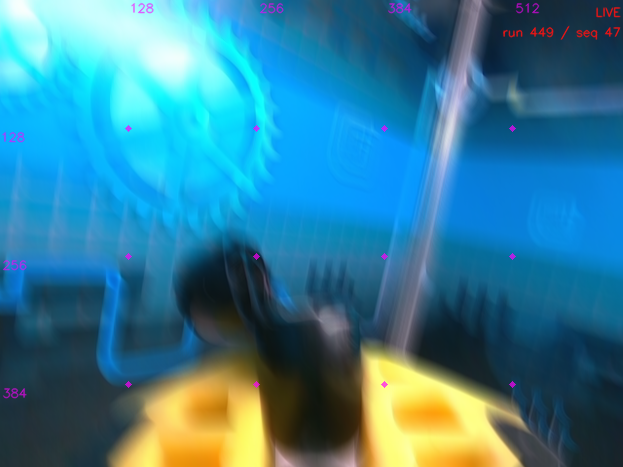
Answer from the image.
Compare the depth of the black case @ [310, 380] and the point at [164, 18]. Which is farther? The point at [164, 18] is further away.
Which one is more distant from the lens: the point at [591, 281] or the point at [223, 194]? The point at [591, 281] sits farther back.
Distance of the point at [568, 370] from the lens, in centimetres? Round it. Looks like 69 cm.
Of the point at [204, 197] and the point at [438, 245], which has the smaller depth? Going with the point at [204, 197].
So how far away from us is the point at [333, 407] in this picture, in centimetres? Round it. Its depth is about 7 cm.
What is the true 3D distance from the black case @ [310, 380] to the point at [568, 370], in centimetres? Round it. Best guess: 82 cm.
